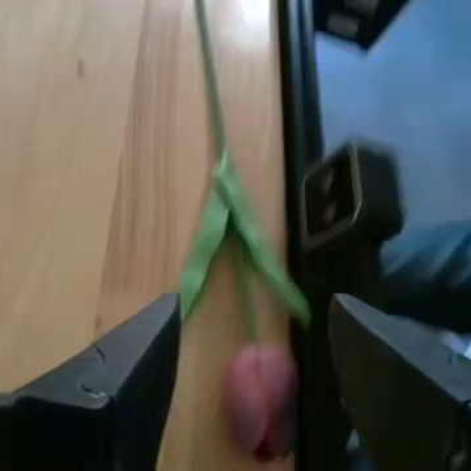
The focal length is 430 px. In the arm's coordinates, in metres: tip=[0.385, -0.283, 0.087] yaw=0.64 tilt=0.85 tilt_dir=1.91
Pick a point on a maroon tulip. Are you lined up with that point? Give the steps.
Maroon tulip: at (259, 381)
Spot straight below the gripper: (160, 367)
Gap right in the image ≈ 0.039 m
Gap up in the image ≈ -0.006 m
Image right, in the arm's axes = (cos(yaw), sin(yaw)) = (cos(0.64), sin(0.64)) = (0.802, 0.597)
Image up, in the arm's axes = (-sin(yaw), cos(yaw)) = (-0.597, 0.802)
Move = gap right × image right + gap up × image up = 0.039 × (0.802, 0.597) + (-0.006) × (-0.597, 0.802) = (0.035, 0.018) m
Target = tip + move = (0.385, -0.283) + (0.035, 0.018) = (0.420, -0.265) m
Distance to move = √(0.035² + 0.018²) = 0.039 m
Lined up (within 0.02 m)? 0.039 ≥ 0.02, so no
